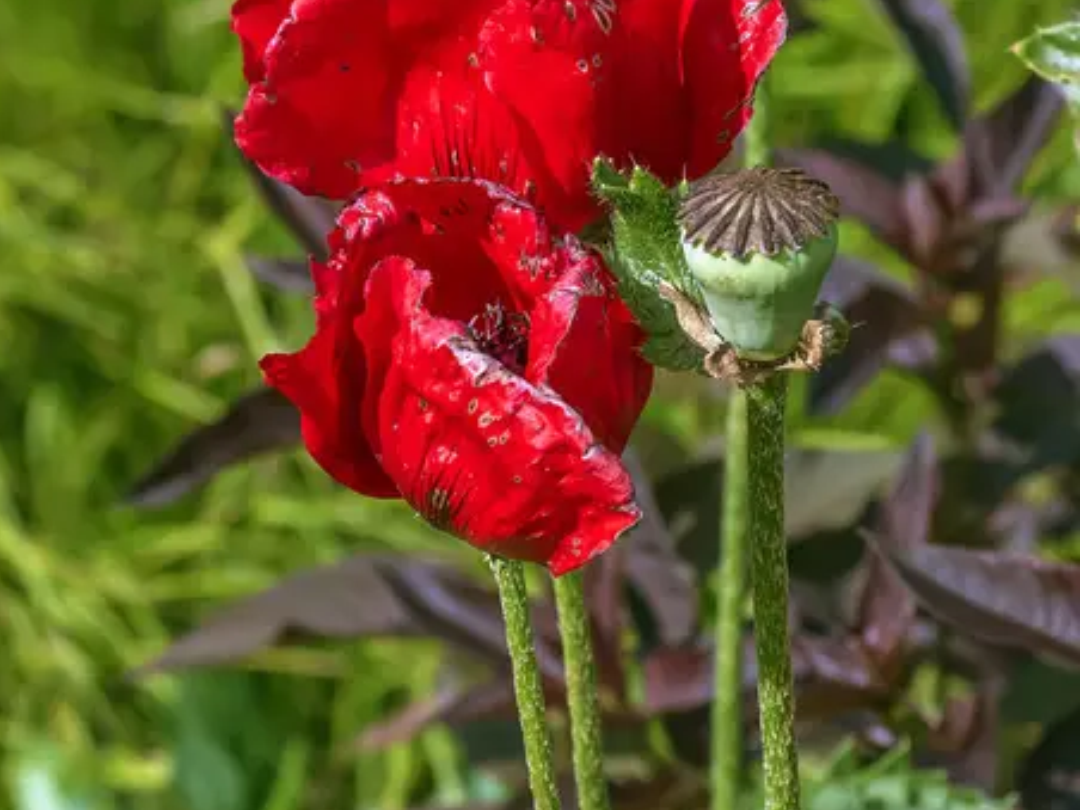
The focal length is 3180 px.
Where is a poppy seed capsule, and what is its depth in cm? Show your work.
Pixel: (761, 254)
Edge pixels: (758, 168), (763, 359)
Span in the image = sqrt((763 - 758)**2 + (359 - 168)**2) = 191 px
Real span ~ 2.9 cm
Depth = focal length * real span / span in the image = 3180 * 2.9 / 191 = 48.3 cm
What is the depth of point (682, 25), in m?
0.525
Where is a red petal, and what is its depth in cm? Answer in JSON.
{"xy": [641, 39], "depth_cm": 52.4}
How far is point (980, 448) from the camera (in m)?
0.882
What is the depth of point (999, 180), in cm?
85.7
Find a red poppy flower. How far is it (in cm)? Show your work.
Pixel: (493, 27)
Edge pixels: (235, 17), (780, 32)
Span in the image = sqrt((780 - 235)**2 + (32 - 17)**2) = 545 px
Real span ~ 9.0 cm
Depth = focal length * real span / span in the image = 3180 * 9.0 / 545 = 52.5 cm
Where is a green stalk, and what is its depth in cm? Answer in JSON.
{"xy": [729, 579], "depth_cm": 66.6}
